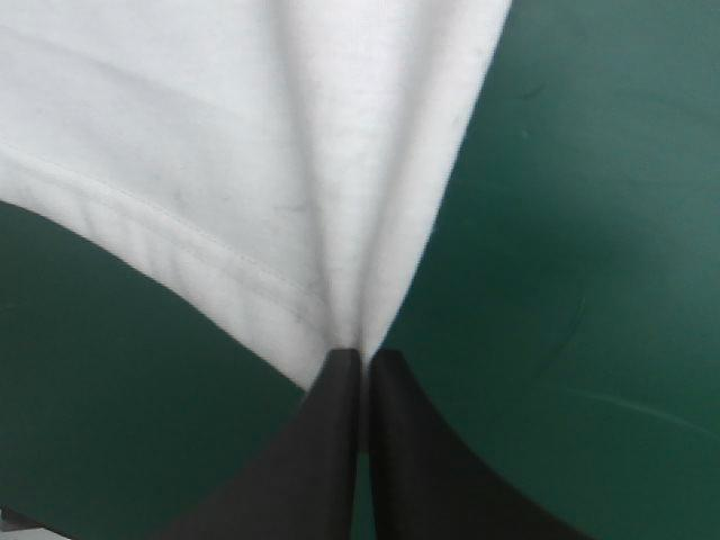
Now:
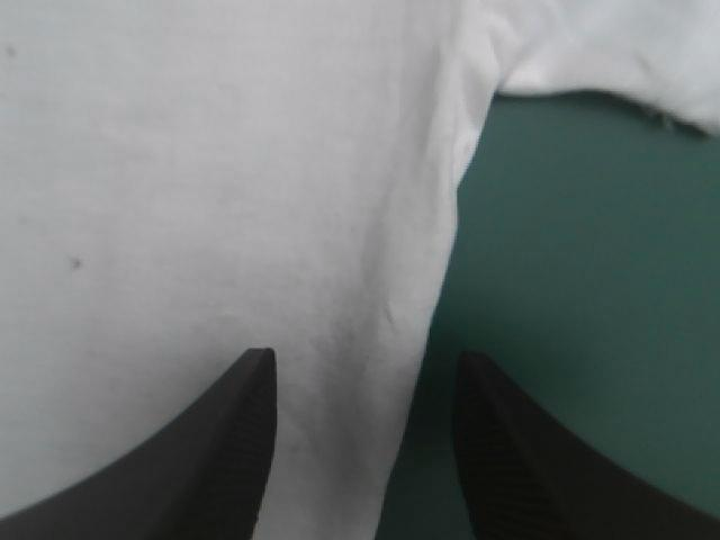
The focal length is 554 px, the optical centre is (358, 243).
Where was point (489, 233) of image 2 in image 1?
out of view
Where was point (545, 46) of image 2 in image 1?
out of view
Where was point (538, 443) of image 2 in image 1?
on the gripper
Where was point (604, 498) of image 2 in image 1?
on the gripper
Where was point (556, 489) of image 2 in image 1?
on the gripper
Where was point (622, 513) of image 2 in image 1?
on the gripper
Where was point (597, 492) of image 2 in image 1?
on the gripper
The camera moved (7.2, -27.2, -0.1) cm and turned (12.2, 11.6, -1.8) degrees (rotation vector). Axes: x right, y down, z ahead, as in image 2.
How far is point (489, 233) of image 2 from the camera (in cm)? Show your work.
In image 1: out of view, so can't triangulate
Depth by eye ≈ 13.8 cm
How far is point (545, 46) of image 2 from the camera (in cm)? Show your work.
In image 1: out of view, so can't triangulate
Depth by eye ≈ 13.7 cm
